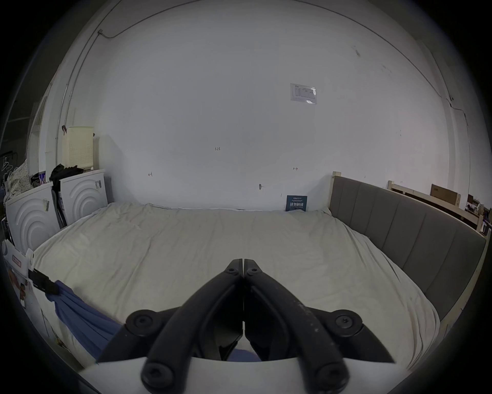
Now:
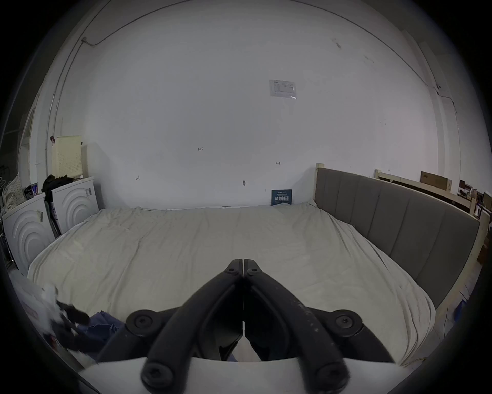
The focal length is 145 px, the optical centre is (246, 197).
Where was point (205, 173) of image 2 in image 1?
[221, 174]
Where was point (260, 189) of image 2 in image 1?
[276, 194]
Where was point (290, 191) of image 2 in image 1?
[305, 197]
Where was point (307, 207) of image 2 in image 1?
[321, 215]
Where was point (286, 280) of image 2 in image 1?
[304, 290]
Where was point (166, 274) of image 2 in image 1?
[180, 277]
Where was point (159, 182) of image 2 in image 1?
[173, 180]
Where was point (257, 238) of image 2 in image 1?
[274, 245]
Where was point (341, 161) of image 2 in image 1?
[356, 170]
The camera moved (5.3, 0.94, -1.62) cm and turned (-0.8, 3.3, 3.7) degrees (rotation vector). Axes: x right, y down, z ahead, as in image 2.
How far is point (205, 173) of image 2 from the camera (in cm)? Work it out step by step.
Same point in image 1: (221, 174)
Lens distortion: small
Without the rotation = (221, 174) rotated by (0.8, -3.3, -3.7) degrees = (211, 174)
Disparity in x = 211 − 205 = 6 px, too small to triangulate
Depth ≈ 112.0 cm
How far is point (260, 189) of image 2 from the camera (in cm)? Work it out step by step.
Same point in image 1: (276, 194)
Lens distortion: small
Without the rotation = (276, 194) rotated by (0.8, -3.3, -3.7) degrees = (267, 190)
Disparity in x = 267 − 260 = 7 px, too small to triangulate
Depth ≈ 117.4 cm
